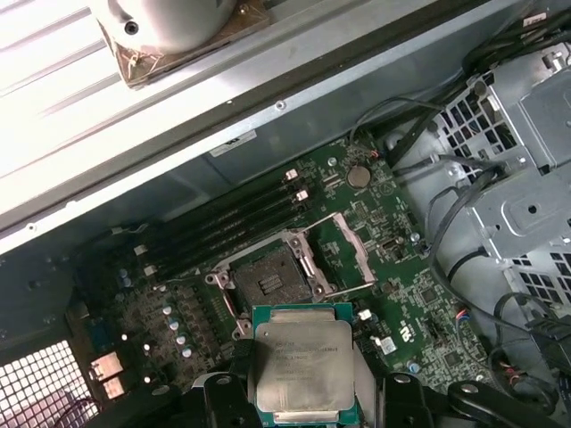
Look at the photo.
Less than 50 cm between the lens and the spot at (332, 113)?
yes
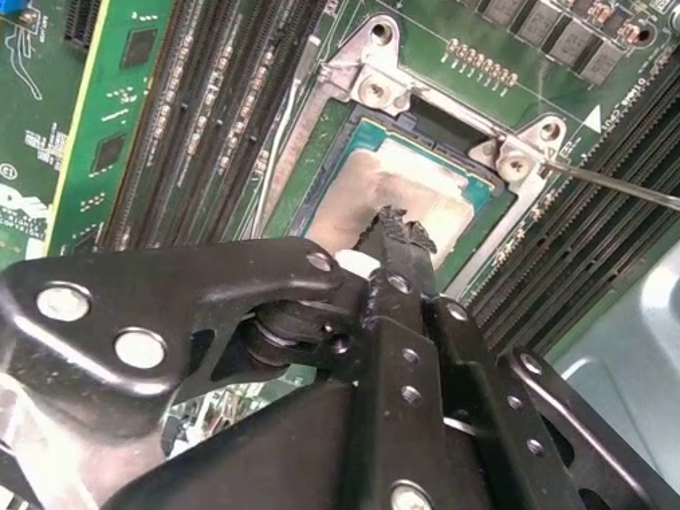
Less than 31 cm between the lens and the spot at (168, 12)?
yes
